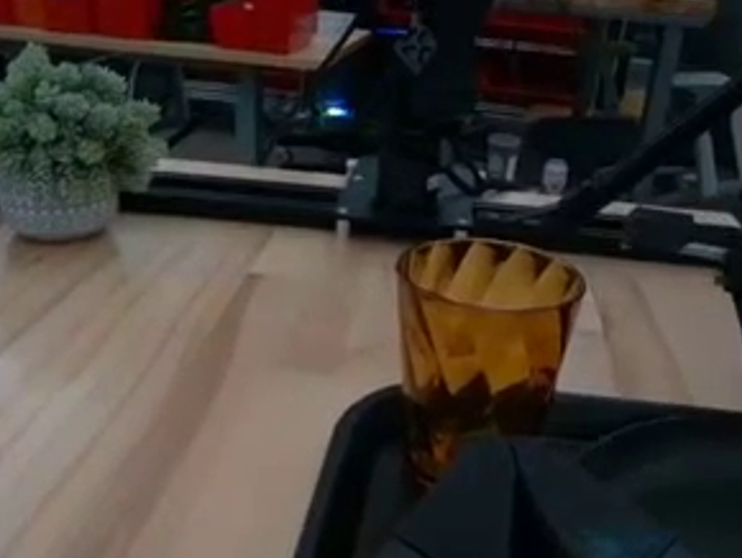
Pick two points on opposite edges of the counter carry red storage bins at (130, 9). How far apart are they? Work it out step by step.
Real size: about 21.0 cm
Endpoints: (94, 6), (162, 13)
Size in the image = sqrt((162 - 94)^2 + (13 - 6)^2) = 68 px
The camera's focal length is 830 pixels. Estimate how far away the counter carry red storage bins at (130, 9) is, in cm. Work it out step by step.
Distance from the camera = focal length * real size / size in the image = 830 * 21.0 / 68 = 256.3 cm
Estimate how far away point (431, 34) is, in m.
0.68
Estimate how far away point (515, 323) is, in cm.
38.4
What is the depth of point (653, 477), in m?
0.43
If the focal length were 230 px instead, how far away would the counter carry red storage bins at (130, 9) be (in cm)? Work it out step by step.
Distance from the camera = focal length * real size / size in the image = 230 * 21.0 / 68 = 71.0 cm
